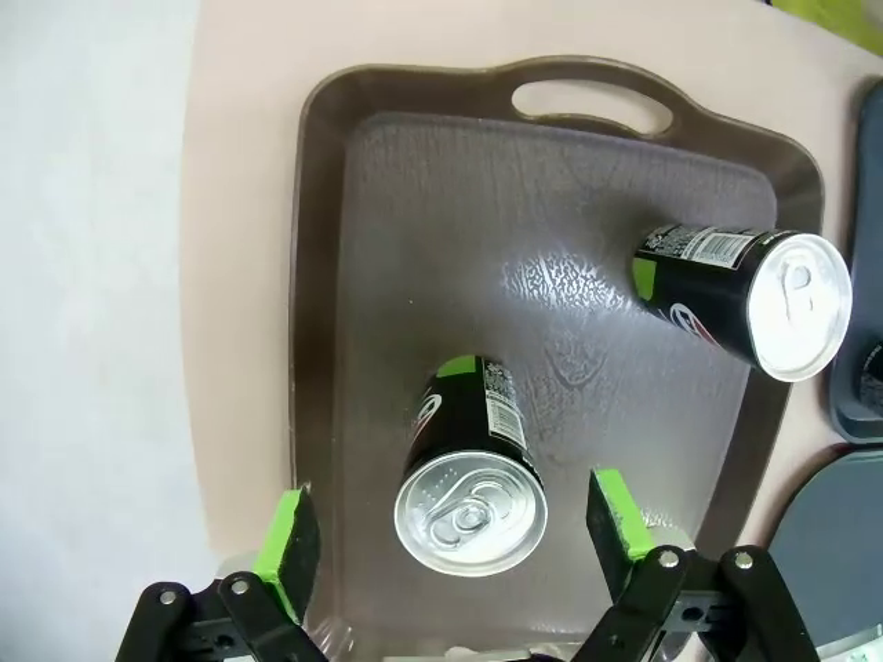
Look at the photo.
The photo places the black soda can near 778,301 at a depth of 0.14 meters.
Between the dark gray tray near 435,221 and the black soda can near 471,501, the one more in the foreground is the black soda can.
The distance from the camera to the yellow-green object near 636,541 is 0.11 meters.
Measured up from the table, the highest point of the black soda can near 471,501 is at 0.12 meters.
